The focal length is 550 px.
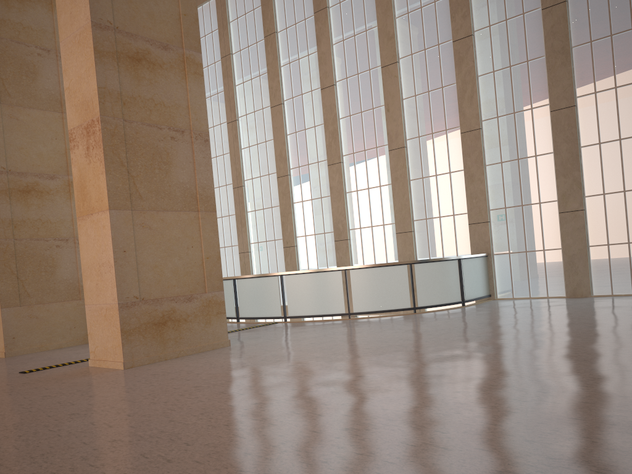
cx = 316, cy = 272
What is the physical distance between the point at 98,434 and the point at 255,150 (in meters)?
23.0

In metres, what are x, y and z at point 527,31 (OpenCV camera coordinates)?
(7.45, -8.52, 19.25)

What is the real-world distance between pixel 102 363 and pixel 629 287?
52.7 ft

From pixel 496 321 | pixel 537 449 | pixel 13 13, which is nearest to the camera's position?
pixel 537 449

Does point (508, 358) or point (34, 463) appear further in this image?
point (508, 358)

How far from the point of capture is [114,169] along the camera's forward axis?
12.1 meters

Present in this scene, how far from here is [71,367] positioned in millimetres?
13019

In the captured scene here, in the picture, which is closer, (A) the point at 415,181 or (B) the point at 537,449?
(B) the point at 537,449

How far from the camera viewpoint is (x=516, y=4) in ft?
63.7

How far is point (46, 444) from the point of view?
673cm

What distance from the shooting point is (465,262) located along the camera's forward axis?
1920cm

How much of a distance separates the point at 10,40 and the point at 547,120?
1778cm

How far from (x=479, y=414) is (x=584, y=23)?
1688 centimetres

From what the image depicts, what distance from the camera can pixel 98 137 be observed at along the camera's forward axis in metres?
12.0

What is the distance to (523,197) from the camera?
1974 cm

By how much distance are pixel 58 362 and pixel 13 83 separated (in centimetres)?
909

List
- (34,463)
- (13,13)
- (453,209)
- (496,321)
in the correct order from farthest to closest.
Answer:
(453,209) → (13,13) → (496,321) → (34,463)

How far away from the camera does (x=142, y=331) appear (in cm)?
1239

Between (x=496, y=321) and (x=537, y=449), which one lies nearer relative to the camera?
(x=537, y=449)

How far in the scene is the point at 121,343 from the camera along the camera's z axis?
11991 mm

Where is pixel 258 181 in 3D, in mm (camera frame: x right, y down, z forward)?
(-2961, -4754, 28327)

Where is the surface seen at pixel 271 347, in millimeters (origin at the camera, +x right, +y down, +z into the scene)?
(-1081, 1822, 13380)

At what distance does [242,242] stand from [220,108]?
750cm
